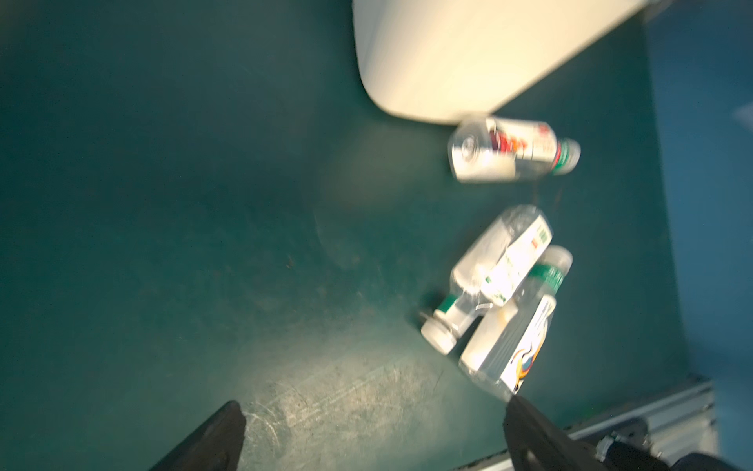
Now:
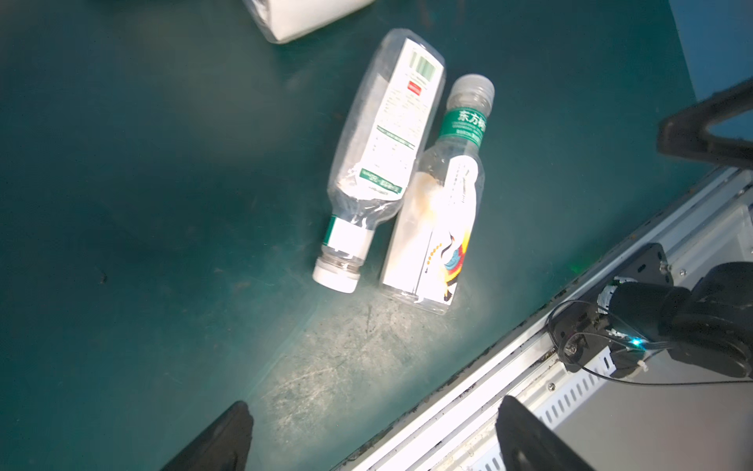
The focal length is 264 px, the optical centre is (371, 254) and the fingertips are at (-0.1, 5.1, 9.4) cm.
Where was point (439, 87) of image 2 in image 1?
[544, 249]
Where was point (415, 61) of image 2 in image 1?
[539, 229]
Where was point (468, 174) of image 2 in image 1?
[549, 310]
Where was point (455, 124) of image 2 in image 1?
[546, 274]
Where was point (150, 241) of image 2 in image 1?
[329, 254]
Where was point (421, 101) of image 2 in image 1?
[535, 252]
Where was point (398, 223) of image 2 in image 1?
[482, 321]
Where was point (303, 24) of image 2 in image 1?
[475, 178]
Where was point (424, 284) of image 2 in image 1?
[506, 371]
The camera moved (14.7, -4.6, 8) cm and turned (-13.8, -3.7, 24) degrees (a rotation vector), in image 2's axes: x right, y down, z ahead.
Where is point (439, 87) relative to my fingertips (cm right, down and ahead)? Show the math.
Match in image 1: (544, 249)
Lens distortion: small
Corrected for the turn = (544, 249) rotated by (13.8, 3.7, -24) degrees = (549, 100)
Shift in x = 549 - 439 = 110 px
Pixels from centre = 549 - 371 = 178 px
Depth = (focal length * move right - pixels from centre * move ahead) / shift = (264 * 14.7 - 178 * 8) / 110 = (3880.8 - 1424) / 110 = 2456.8 / 110 = 22.3 cm
Right of the camera ~ 5.8 cm
Down from the camera ~ -13.2 cm
From the fingertips = (right, down, depth) - fingertips = (5.8, -13.2, 22.3) - (-0.1, 5.1, 9.4) = (5.9, -18.3, 12.9) cm
Would the fingertips close on that exact spot? no
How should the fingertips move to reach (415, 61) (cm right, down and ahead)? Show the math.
Match in image 1: (539, 229)
Lens distortion: small
Corrected for the turn = (539, 229) rotated by (13.8, 3.7, -24) degrees = (538, 80)
Shift in x = 538 - 415 = 123 px
Pixels from centre = 538 - 371 = 167 px
Depth = (focal length * move right - pixels from centre * move ahead) / shift = (264 * 14.7 - 167 * 8) / 123 = (3880.8 - 1336) / 123 = 2544.8 / 123 = 20.7 cm
Right of the camera ~ 3.4 cm
Down from the camera ~ -14.2 cm
From the fingertips = (right, down, depth) - fingertips = (3.4, -14.2, 20.7) - (-0.1, 5.1, 9.4) = (3.5, -19.3, 11.3) cm
Would the fingertips close on that exact spot? no
